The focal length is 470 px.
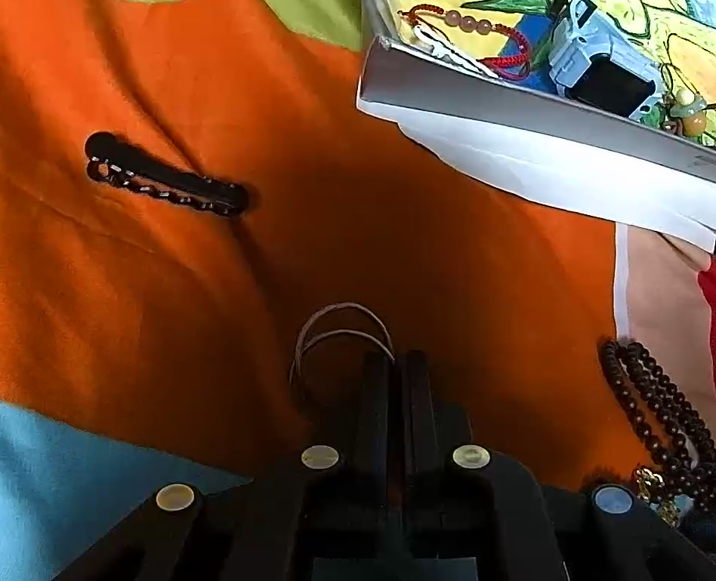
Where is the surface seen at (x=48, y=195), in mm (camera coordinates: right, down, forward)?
(-88, -24, 108)

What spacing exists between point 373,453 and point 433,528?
0.063 ft

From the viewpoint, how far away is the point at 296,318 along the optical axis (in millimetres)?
129

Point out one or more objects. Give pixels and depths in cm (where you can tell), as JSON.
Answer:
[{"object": "red bead bracelet", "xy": [468, 28]}, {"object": "white tray", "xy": [575, 114], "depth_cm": 16.4}, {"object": "blue watch", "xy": [594, 61], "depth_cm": 16.5}, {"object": "round table", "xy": [7, 38]}, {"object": "black chain hair clip", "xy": [166, 179]}]

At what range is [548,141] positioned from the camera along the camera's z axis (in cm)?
18.1

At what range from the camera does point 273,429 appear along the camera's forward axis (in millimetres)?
111

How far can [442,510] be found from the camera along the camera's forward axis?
73 millimetres

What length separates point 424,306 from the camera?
0.138 metres

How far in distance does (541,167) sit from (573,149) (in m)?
0.021

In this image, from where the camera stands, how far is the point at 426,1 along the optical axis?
0.197 metres

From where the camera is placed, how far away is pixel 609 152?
18.8 cm

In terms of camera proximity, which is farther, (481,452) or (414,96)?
(414,96)

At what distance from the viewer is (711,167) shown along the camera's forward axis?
0.187m

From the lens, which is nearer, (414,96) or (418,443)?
(418,443)

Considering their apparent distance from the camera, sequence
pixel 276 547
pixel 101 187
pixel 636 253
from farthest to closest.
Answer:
1. pixel 636 253
2. pixel 101 187
3. pixel 276 547

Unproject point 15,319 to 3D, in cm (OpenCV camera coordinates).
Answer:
(-7.7, 0.9, 8.4)

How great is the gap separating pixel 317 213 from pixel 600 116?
0.405 feet

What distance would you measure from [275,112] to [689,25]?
34.9cm
